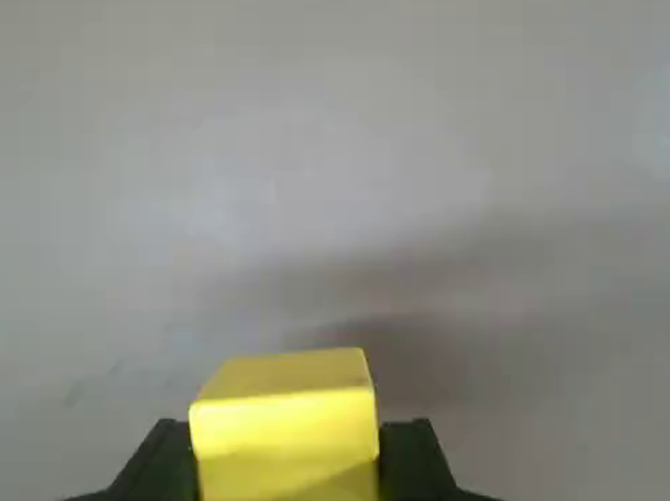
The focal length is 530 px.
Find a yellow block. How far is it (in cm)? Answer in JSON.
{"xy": [284, 423], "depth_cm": 12.5}
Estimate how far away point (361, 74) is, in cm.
29.2
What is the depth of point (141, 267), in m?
0.305
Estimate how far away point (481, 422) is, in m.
0.310
